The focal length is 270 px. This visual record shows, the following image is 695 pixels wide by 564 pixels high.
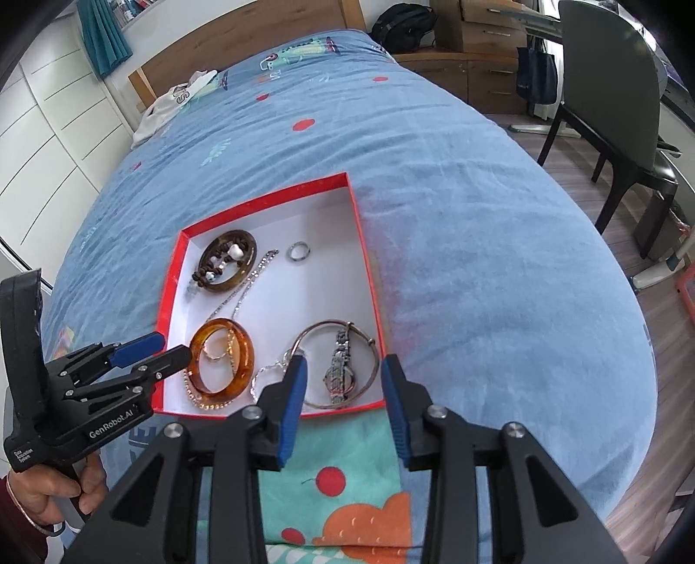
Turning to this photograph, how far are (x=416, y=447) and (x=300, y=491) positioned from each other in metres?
0.132

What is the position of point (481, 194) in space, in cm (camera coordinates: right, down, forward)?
(13.9, -9.9, 23.0)

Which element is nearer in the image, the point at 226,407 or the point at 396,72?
the point at 226,407

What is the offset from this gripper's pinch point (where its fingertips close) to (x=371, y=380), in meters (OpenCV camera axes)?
(0.018, 0.024, 0.047)

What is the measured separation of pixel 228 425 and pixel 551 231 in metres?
0.284

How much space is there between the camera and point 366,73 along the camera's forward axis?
1.892 feet

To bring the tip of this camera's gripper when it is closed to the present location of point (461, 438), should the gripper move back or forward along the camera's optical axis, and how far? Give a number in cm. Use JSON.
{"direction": "back", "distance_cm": 6.7}

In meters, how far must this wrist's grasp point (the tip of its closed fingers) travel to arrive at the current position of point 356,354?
0.062

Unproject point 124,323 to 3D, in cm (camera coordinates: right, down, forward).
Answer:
(-30.5, 4.4, 27.6)

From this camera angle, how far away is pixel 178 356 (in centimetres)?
17.2

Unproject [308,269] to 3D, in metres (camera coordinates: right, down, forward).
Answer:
(-0.032, -0.020, 0.240)

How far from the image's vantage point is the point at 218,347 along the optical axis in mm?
225

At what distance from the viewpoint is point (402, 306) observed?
0.647 feet

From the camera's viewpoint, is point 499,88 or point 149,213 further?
point 499,88

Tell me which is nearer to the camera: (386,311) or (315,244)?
(386,311)

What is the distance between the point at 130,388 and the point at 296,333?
0.136m

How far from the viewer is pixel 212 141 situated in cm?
51.4

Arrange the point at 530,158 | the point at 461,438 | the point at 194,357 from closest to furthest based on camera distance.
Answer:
the point at 461,438, the point at 194,357, the point at 530,158

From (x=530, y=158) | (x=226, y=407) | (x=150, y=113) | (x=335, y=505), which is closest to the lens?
(x=335, y=505)

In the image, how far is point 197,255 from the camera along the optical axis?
28.8 centimetres

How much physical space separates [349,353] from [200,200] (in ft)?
1.131

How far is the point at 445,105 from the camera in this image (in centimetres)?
37.7

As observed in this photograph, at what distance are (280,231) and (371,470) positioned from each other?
0.235 meters

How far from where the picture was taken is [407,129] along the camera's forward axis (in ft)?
1.056

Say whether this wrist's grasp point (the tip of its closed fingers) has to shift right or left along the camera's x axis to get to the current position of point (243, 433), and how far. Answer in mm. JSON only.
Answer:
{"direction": "left", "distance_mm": 30}

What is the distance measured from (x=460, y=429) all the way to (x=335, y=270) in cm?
18.1

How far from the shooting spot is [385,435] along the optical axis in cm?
15.6
